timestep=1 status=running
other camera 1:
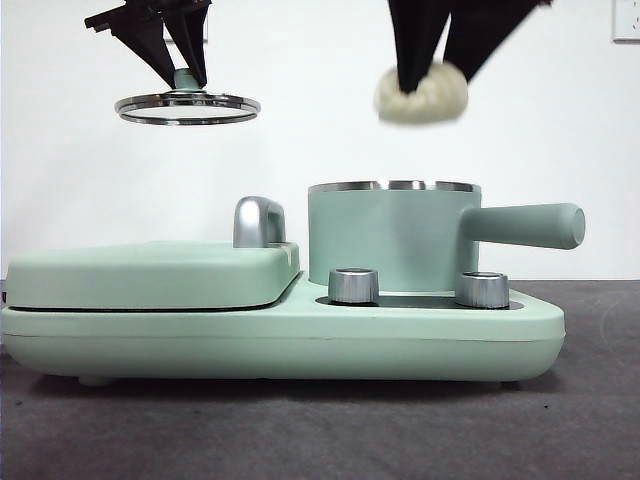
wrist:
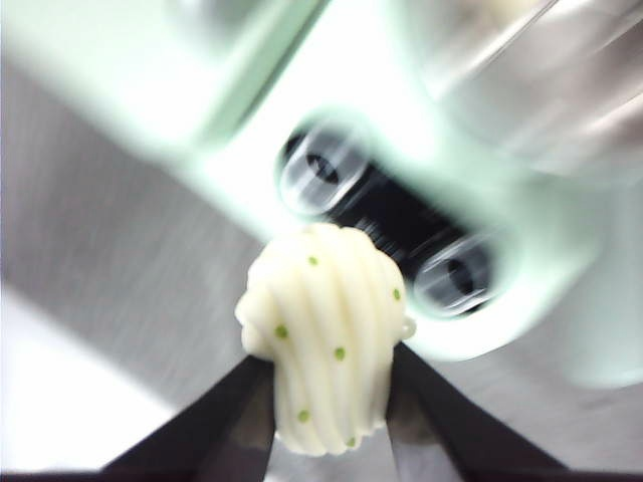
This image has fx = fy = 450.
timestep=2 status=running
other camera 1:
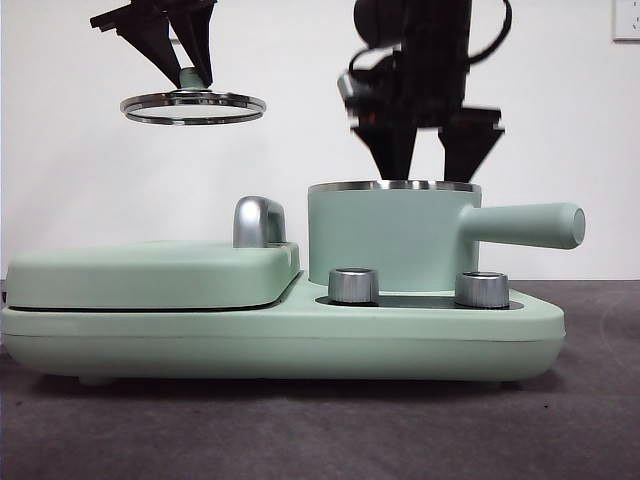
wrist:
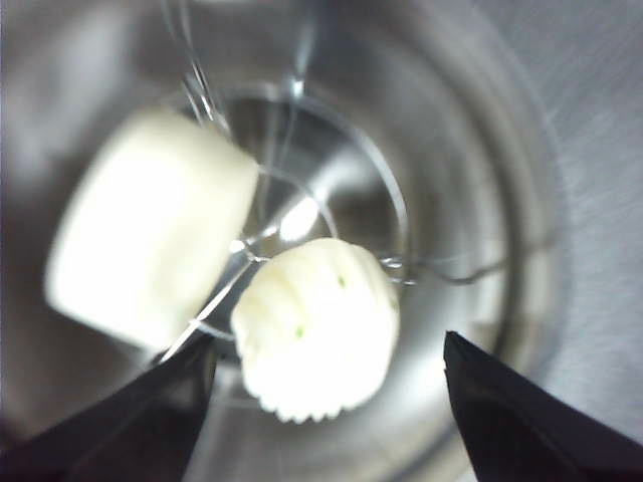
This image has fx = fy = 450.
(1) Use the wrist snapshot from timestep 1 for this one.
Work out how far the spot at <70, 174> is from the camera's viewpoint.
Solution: Approximately 292mm
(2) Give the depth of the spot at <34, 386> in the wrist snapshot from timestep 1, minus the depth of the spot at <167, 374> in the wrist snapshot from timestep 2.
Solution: 212mm
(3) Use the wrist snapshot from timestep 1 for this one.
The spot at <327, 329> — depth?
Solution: Approximately 108mm
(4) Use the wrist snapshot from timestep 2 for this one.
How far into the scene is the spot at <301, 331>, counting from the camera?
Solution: Approximately 129mm
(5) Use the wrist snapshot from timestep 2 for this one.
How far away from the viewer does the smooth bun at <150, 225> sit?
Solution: Approximately 113mm
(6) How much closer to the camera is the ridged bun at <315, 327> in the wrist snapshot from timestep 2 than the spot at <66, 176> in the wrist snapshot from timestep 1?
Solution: 163mm
